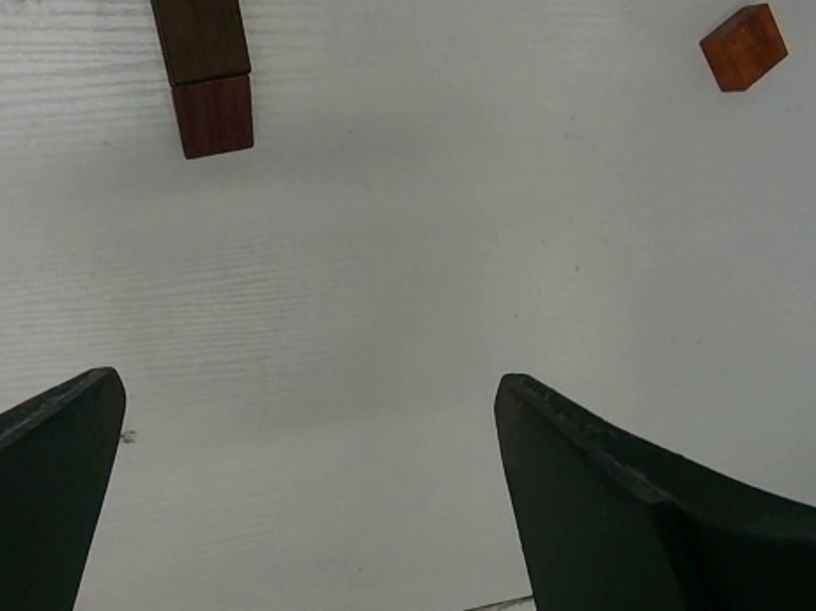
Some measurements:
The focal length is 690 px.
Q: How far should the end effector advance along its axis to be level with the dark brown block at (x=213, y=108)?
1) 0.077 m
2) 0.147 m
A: 2
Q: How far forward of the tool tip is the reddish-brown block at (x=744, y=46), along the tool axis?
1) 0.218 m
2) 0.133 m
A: 1
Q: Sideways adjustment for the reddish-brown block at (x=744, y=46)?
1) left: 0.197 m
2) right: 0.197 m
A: 2
